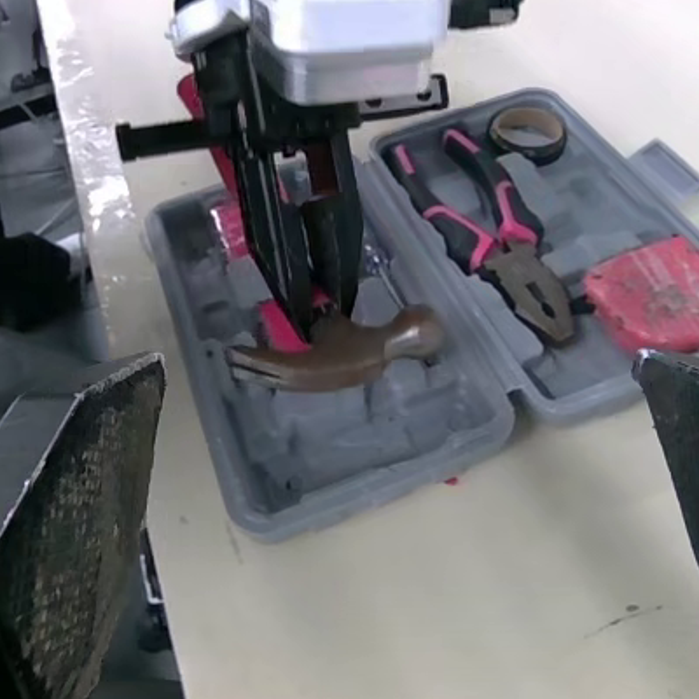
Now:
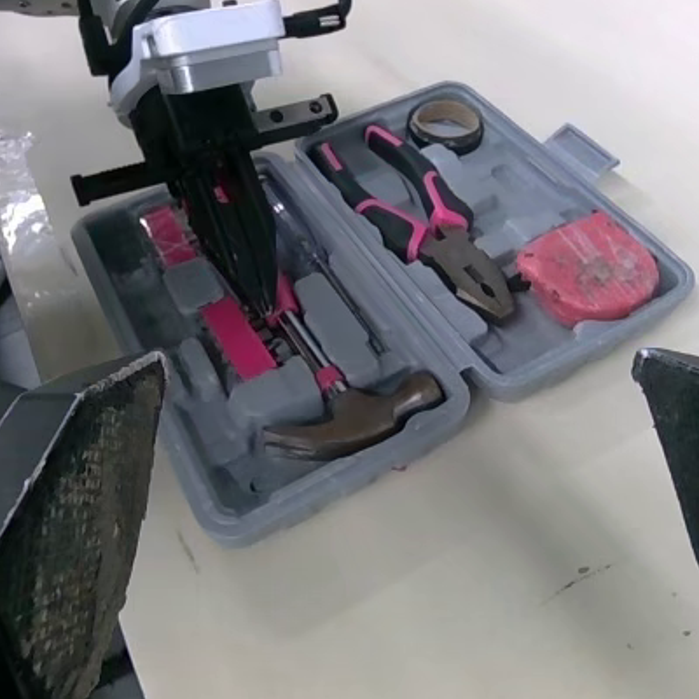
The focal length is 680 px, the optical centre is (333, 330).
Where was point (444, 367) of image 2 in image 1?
[492, 387]
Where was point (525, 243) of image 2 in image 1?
[594, 264]
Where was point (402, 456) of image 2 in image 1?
[439, 473]
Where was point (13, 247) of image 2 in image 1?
[96, 231]
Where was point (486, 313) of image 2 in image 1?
[544, 334]
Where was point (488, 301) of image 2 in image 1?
[547, 322]
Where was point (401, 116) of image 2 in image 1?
[482, 121]
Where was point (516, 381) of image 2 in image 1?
[565, 408]
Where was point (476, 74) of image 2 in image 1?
[565, 81]
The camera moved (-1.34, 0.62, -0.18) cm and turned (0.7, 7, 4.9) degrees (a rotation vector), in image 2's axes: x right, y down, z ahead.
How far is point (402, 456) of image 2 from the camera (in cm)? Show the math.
Match in image 1: (439, 473)
Lens distortion: small
Without the rotation = (439, 473) rotated by (-0.7, -7, -4.9) degrees = (367, 474)
Parallax in x = 367 - 402 = -35 px
Pixels from centre = 367 - 333 = 34 px
Depth = (focal length · move right - pixels from centre · move ahead) / parallax = (680 · (-1.34) - 34 · (-0.18)) / (-35) = (-911.2 - (-6.12)) / (-35) = -905.08 / (-35) = 25.9 cm
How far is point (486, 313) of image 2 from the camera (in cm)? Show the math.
Match in image 1: (544, 334)
Lens distortion: small
Without the rotation = (544, 334) rotated by (-0.7, -7, -4.9) degrees = (456, 328)
Parallax in x = 456 - 486 = -30 px
Pixels from centre = 456 - 333 = 123 px
Depth = (focal length · move right - pixels from centre · move ahead) / parallax = (680 · (-1.34) - 123 · (-0.18)) / (-30) = (-911.2 - (-22.14)) / (-30) = -889.06 / (-30) = 29.6 cm
